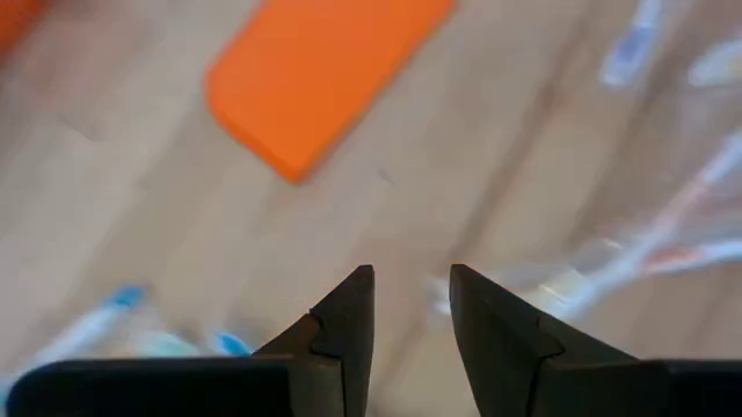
How distant is the orange sheet at (303,71) from the gripper fingertips? Measure in mm.
Around 168 mm
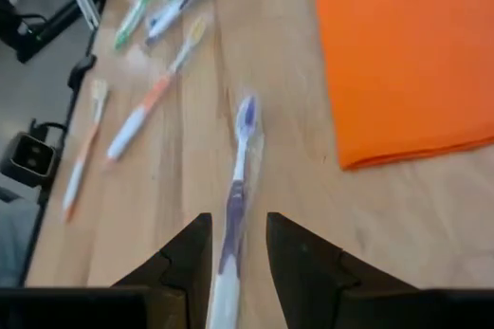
How distant is the orange sheet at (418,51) from the gripper fingertips? Measure in mm.
Around 156 mm
